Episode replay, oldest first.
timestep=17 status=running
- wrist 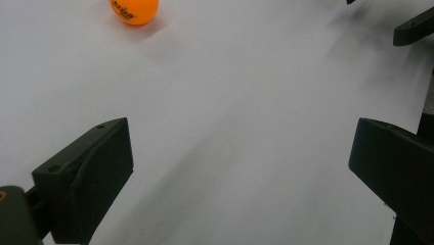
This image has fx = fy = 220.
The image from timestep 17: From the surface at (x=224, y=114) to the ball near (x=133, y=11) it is 11 centimetres.
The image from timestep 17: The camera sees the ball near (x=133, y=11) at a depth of 18 centimetres.
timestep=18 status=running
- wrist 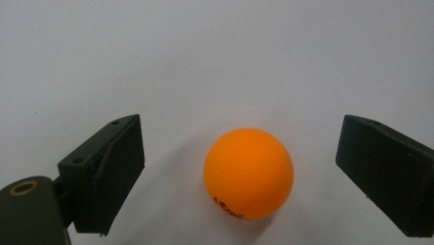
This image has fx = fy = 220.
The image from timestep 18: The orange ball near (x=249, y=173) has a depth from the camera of 9 centimetres.
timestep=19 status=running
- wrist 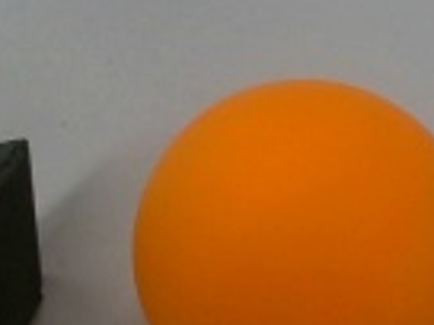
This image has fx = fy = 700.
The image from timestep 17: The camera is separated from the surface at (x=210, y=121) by 17 centimetres.
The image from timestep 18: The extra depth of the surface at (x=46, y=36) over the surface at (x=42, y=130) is 3 centimetres.
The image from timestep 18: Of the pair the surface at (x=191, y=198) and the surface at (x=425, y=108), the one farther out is the surface at (x=425, y=108).
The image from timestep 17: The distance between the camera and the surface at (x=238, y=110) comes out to 18 centimetres.
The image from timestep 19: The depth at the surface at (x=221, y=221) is 7 centimetres.
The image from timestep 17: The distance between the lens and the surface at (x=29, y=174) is 13 centimetres.
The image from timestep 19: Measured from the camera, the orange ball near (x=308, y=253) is 7 centimetres away.
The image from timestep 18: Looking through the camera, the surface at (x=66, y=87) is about 14 centimetres away.
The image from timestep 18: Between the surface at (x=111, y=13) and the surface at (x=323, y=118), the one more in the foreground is the surface at (x=323, y=118).
